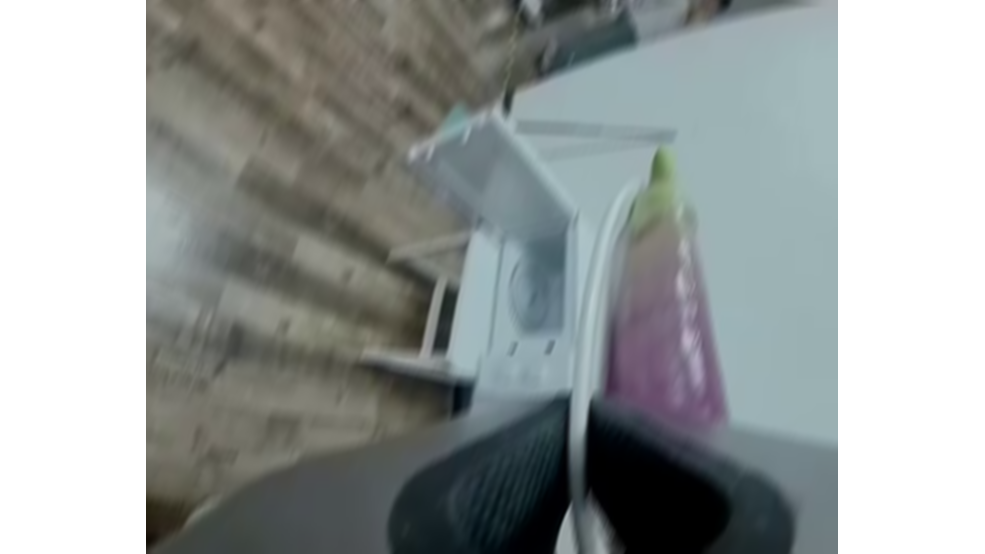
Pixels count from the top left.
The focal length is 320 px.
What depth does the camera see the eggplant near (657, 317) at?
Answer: 0.103 m.
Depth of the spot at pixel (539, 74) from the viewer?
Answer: 2.089 m.
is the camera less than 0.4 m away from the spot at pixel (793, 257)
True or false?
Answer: False.
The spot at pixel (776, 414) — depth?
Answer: 0.597 m.
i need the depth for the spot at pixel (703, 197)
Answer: 0.880 m.
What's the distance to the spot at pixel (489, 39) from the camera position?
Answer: 1.707 m.
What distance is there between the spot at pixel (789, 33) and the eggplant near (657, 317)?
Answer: 1.722 m.
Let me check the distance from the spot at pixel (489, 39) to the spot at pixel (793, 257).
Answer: 1.968 m.
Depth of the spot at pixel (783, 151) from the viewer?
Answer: 0.735 m.
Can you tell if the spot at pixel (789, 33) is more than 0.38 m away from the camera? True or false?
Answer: True.
